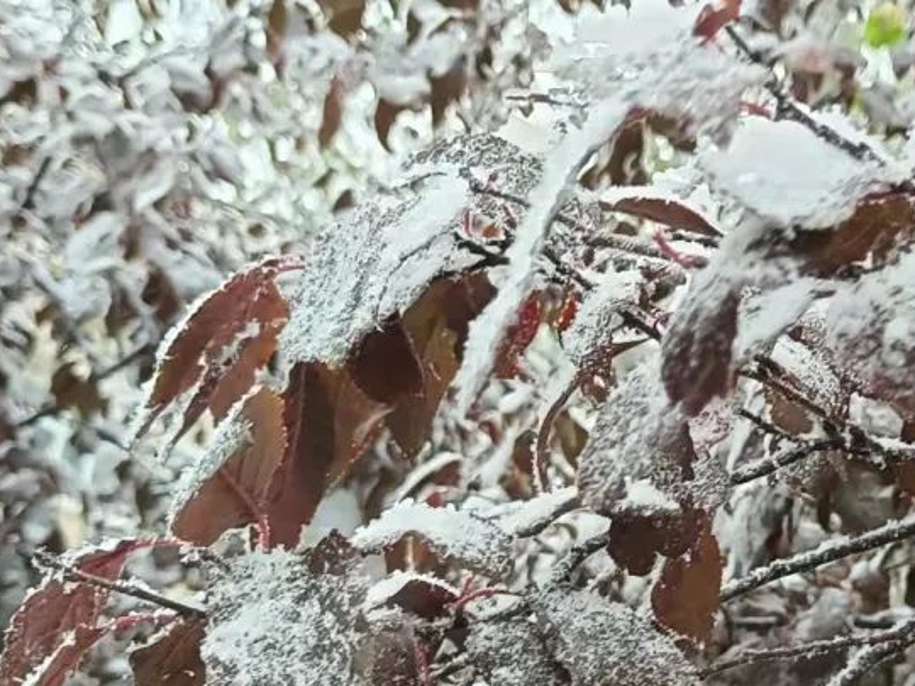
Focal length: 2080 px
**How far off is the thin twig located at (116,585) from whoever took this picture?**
43.1 cm

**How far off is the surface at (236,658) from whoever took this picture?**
38.8 cm

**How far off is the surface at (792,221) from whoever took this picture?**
34.8 cm

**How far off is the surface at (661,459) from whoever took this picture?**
39.8 cm

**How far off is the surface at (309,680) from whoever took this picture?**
38.6 cm

